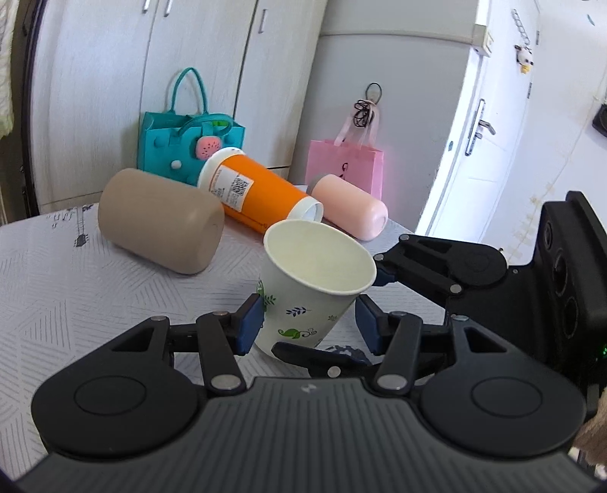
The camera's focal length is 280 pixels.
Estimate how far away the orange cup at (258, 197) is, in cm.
30.8
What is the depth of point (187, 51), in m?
0.681
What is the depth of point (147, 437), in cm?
3.6
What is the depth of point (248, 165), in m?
0.314
